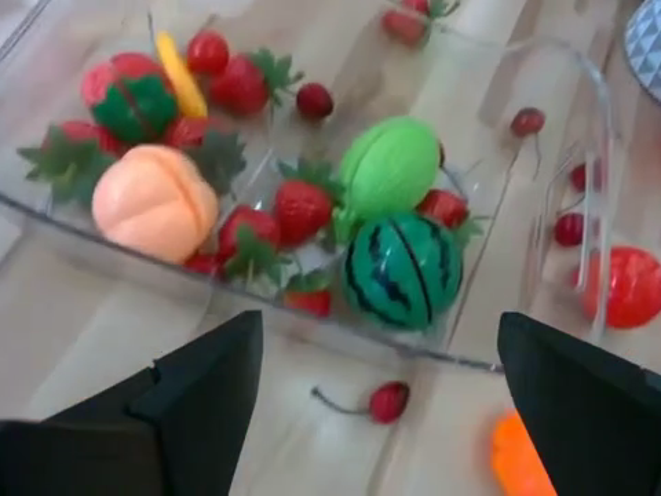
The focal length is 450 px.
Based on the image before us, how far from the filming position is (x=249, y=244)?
214mm

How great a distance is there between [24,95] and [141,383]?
0.800ft

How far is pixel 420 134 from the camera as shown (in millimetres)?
250

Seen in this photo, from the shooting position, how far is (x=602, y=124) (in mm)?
365

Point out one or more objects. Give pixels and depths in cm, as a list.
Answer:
- watermelon (402, 269): 20.2 cm
- peach-coloured fruit (153, 203): 19.5 cm
- green fruit (387, 167): 23.8 cm

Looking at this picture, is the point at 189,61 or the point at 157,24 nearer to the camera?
the point at 189,61

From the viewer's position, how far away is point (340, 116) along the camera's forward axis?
29.5 centimetres

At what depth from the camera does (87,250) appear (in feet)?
0.740

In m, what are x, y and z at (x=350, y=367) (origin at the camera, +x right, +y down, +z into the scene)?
(0.011, 0.065, 0.242)

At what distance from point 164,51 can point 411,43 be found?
0.178 m

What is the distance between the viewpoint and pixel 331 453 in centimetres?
22.5

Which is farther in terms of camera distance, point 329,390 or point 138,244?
point 329,390

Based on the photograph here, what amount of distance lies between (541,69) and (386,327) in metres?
0.283

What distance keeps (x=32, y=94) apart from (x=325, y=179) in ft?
0.542

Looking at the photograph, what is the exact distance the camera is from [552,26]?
1.279 ft

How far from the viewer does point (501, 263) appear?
29.2 cm

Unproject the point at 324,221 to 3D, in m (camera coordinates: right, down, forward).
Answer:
(-0.003, -0.014, 0.241)

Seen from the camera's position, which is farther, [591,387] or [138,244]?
[138,244]
